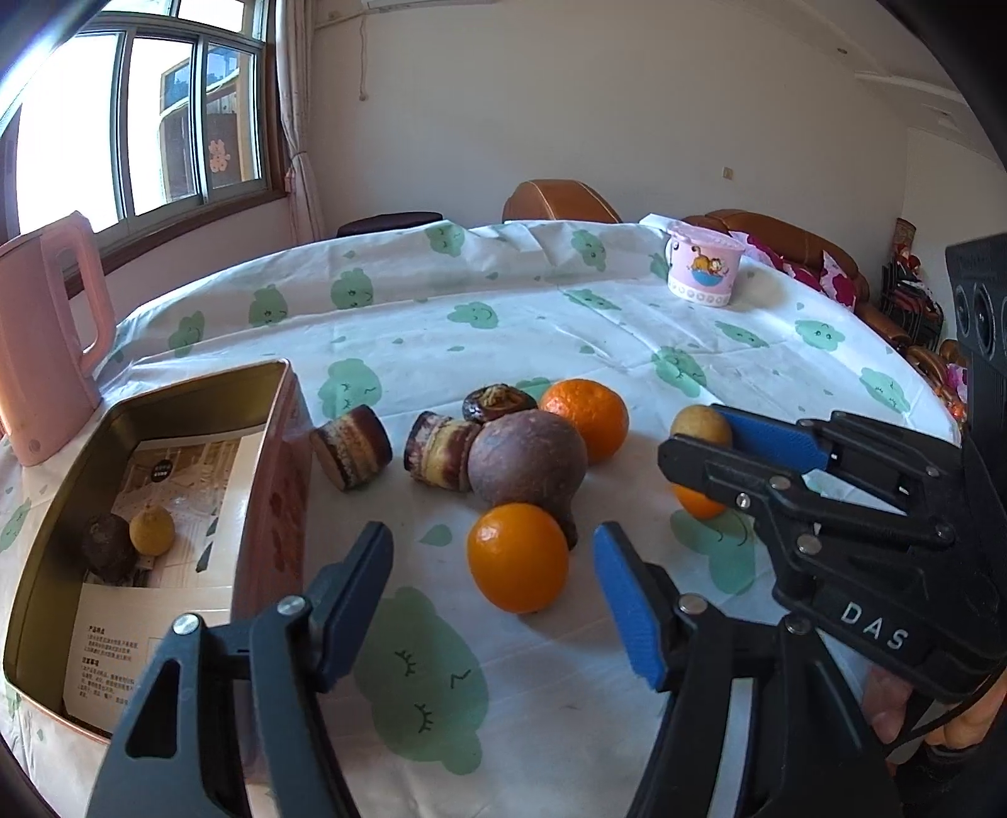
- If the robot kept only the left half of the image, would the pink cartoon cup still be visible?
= no
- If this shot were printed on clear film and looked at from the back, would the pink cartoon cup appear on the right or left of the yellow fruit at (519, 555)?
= left
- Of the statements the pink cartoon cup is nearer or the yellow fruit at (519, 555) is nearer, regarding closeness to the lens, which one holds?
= the yellow fruit is nearer
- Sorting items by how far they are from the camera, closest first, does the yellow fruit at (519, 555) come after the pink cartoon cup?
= no
